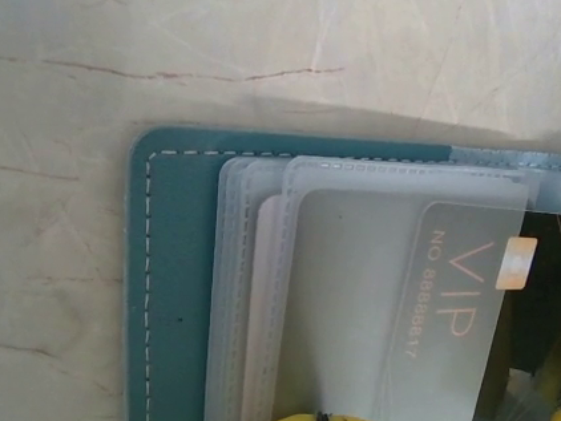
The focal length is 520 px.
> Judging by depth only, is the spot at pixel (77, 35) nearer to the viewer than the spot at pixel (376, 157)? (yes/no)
yes
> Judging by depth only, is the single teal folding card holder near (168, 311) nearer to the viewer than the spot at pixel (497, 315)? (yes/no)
yes
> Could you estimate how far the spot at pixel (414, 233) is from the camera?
roughly 9.2 cm
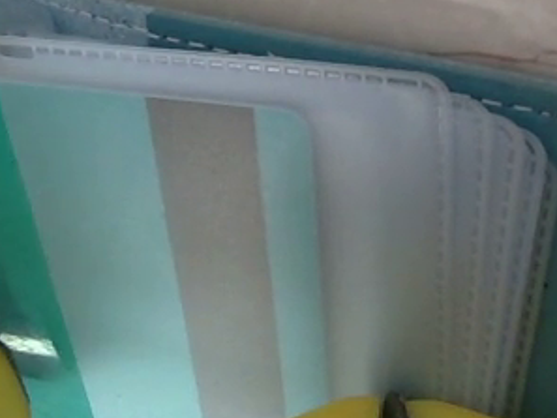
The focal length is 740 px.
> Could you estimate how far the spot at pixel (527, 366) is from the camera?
roughly 8.1 cm
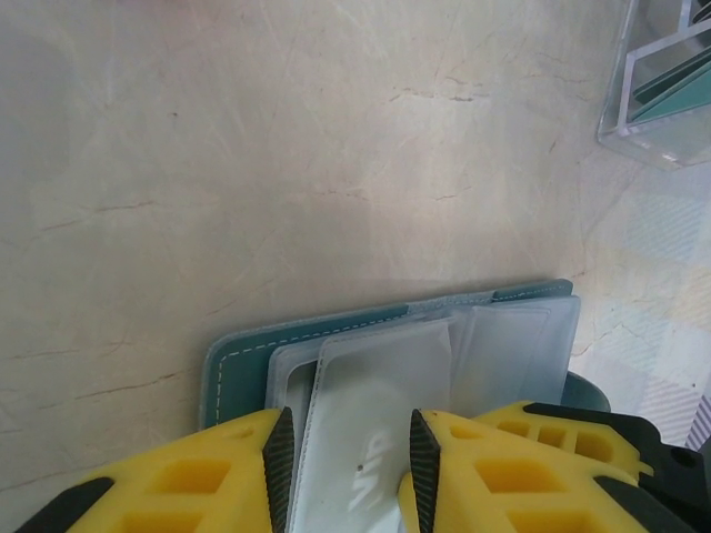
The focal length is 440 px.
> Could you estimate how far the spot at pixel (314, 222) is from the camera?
roughly 10.0 cm
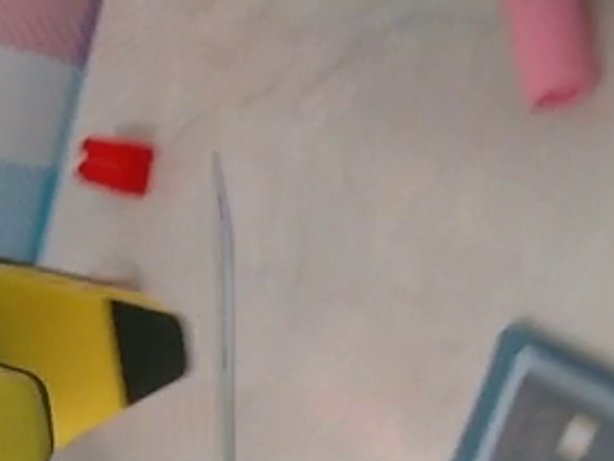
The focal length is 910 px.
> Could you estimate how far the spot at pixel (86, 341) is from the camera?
roughly 22.7 cm
